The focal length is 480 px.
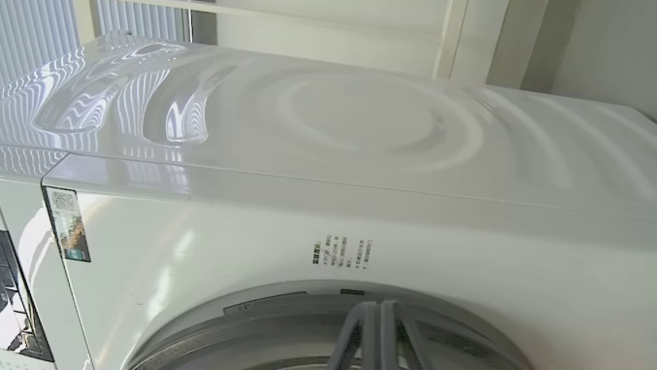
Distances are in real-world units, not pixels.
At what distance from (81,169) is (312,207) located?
0.197 metres

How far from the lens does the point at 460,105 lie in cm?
70.9

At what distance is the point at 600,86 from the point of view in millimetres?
962

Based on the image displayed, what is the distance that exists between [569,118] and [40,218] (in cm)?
66.8

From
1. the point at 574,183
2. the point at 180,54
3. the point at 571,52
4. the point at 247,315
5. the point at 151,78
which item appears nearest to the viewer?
the point at 247,315

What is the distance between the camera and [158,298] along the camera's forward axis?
17.37 inches

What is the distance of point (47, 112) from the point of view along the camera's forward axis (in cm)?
52.3

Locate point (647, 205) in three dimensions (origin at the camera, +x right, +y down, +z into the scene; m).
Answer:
(0.311, 0.017, 0.449)

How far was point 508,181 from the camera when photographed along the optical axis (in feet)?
1.558

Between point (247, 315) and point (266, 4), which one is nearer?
point (247, 315)

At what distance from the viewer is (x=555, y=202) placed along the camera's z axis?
1.452 feet

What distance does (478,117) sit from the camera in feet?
2.151

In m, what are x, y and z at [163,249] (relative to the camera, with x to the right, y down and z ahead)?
(-0.142, 0.055, 0.416)

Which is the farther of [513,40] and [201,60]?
[513,40]

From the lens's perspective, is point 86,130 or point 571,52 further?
point 571,52

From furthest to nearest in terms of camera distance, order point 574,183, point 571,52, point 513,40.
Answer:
point 513,40 > point 571,52 > point 574,183

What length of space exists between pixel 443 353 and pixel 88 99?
18.38 inches

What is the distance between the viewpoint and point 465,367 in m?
0.406

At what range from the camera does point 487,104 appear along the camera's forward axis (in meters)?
0.728

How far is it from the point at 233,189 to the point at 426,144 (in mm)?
235

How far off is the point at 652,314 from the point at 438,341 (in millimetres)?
221

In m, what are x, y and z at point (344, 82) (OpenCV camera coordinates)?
(0.022, -0.149, 0.746)

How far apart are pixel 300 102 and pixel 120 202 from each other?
0.298m
